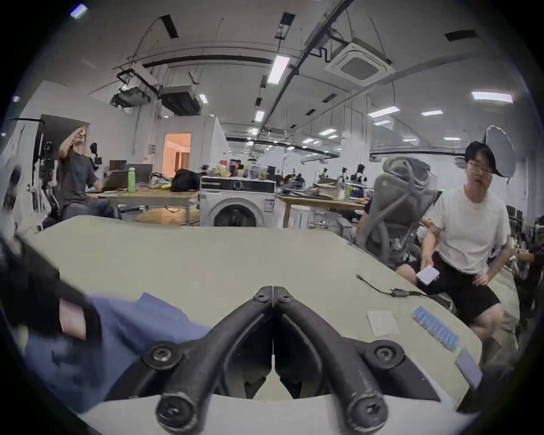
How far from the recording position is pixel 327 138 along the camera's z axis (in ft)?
23.942

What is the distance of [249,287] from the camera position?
422 millimetres

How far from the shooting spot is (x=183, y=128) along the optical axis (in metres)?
4.779

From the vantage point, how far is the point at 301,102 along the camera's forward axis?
6539mm

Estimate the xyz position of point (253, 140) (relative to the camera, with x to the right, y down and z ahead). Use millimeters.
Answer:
(-887, -3758, 7245)

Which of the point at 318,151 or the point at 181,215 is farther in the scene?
the point at 318,151

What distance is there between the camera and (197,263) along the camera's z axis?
1.642ft

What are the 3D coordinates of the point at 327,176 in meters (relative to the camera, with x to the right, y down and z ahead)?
(2.290, -1.709, 6.200)

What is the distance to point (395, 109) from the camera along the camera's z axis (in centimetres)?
286.8

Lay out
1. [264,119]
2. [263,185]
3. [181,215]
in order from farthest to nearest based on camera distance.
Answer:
[264,119] > [181,215] > [263,185]

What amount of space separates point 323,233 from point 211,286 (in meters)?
0.773

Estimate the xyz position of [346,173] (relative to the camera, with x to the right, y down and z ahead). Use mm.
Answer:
(2789, -1645, 5466)

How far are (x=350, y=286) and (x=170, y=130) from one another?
266.82 inches

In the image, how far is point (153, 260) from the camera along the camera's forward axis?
1.496 feet

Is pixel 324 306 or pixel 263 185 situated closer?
pixel 324 306

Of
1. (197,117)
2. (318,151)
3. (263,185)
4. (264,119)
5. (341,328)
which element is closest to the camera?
(341,328)

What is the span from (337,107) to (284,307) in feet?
24.416

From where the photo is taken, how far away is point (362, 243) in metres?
0.855

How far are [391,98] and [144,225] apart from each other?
7832 millimetres

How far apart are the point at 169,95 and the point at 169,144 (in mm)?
2173

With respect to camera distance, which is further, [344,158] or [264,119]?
[264,119]

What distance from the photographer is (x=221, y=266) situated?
50.5 cm

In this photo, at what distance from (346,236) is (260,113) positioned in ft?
21.411
